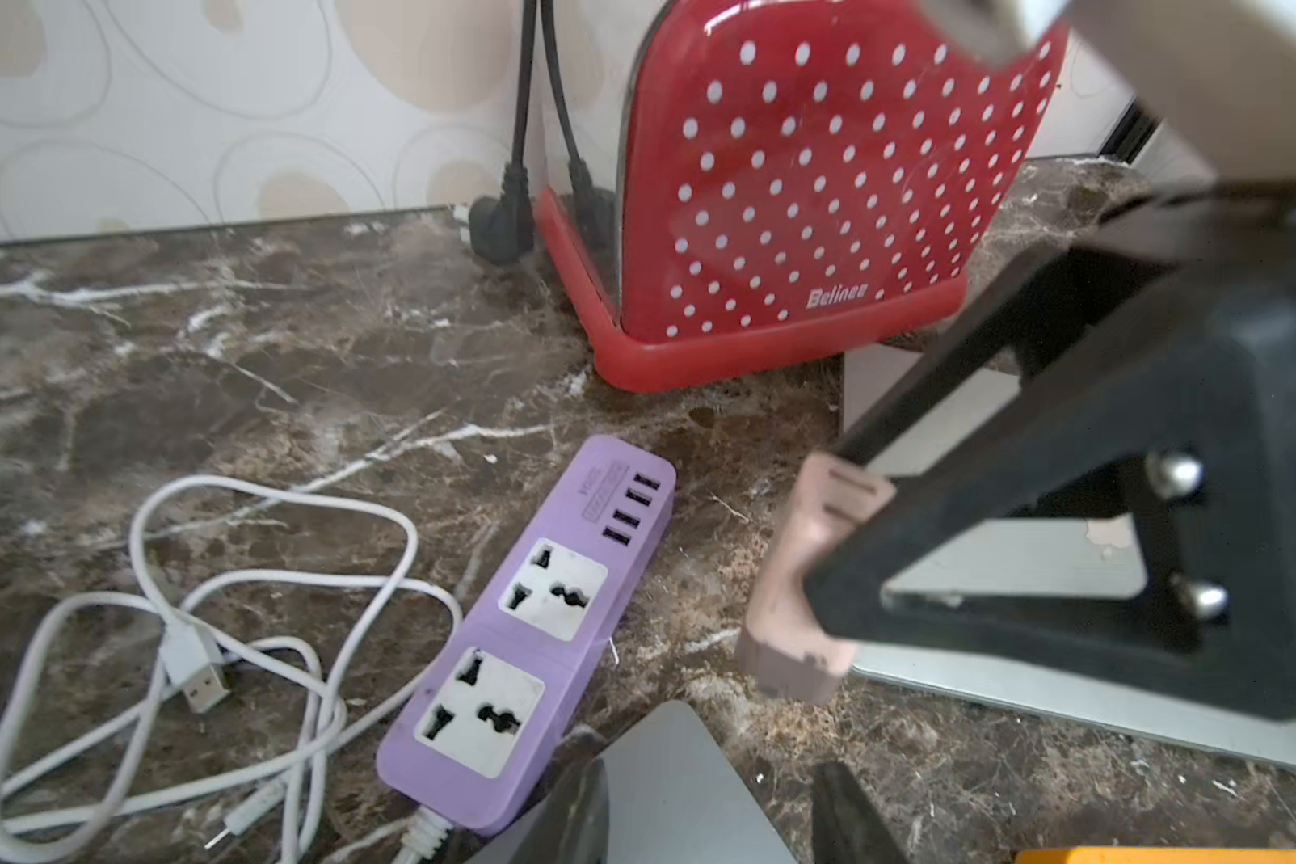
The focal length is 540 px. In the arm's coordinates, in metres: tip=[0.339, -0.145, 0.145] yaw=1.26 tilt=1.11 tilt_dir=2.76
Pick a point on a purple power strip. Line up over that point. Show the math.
Purple power strip: at (478, 729)
Going straight down, the gripper lands at: (657, 854)
Error right in the image ≈ -0.066 m
Error up in the image ≈ 0.033 m
Image right, in the arm's axes = (cos(yaw), sin(yaw)) = (cos(1.26), sin(1.26)) = (0.306, 0.952)
Image up, in the arm's axes = (-sin(yaw), cos(yaw)) = (-0.952, 0.306)
Move = error right × image right + error up × image up = -0.066 × (0.306, 0.952) + 0.033 × (-0.952, 0.306) = (-0.052, -0.053) m
Target = tip + move = (0.339, -0.145) + (-0.052, -0.053) = (0.287, -0.198) m
Length of the move = √((-0.052)² + (-0.053)²) = 0.074 m
Lined up to begin with (within 0.02 m)? 0.074 ≥ 0.02, so no
